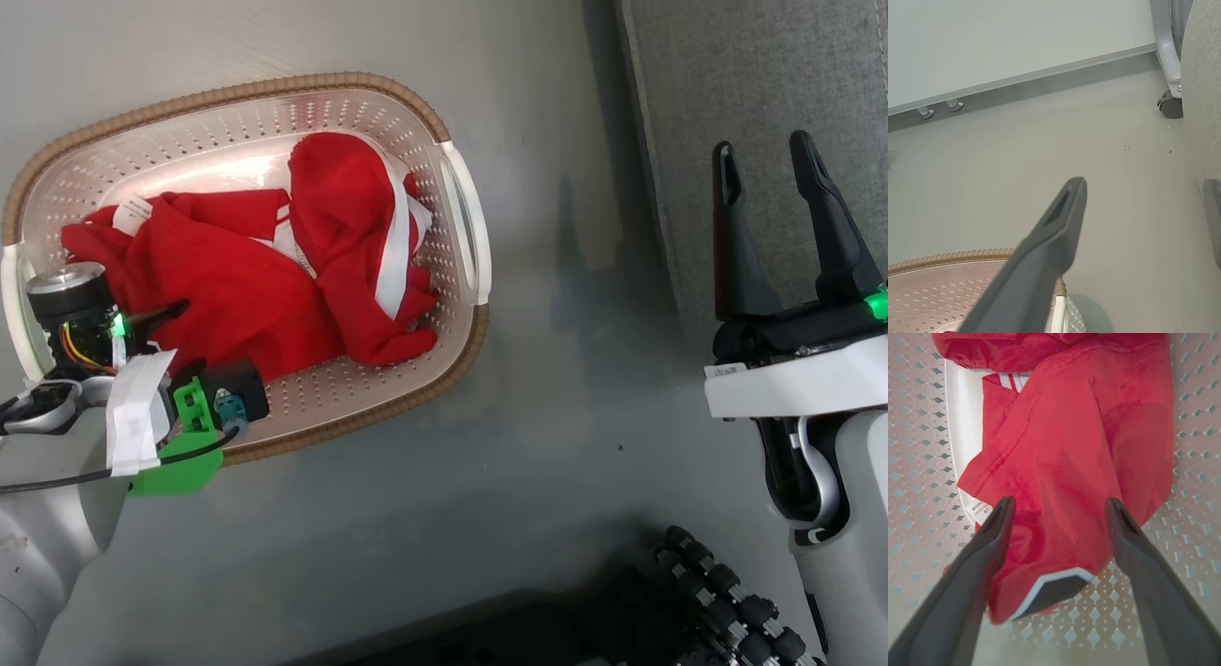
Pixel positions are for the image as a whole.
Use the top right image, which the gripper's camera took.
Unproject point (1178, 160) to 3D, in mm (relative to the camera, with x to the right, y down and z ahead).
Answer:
(228, -11, 514)

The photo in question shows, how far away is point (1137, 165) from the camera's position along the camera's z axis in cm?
54.3

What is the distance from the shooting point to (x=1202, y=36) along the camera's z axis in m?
0.244

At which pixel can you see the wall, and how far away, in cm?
(930,6), 66.6 cm

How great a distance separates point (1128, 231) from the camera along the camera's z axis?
1.531ft

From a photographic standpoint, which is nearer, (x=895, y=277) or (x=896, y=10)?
(x=895, y=277)

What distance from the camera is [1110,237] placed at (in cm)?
47.3

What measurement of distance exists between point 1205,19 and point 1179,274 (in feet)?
1.076

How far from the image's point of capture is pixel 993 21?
2.213 ft

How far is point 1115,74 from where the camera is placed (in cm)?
76.4

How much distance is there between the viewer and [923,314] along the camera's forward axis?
45.2 cm

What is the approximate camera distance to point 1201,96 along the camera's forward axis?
243mm

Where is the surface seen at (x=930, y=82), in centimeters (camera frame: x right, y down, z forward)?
(-29.3, -20.5, 80.5)

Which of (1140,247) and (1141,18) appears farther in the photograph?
(1141,18)

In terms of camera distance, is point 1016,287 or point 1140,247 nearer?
point 1016,287

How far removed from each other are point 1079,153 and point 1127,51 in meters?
0.286

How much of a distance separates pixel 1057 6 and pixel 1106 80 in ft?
0.702

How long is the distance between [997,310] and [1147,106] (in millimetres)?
631
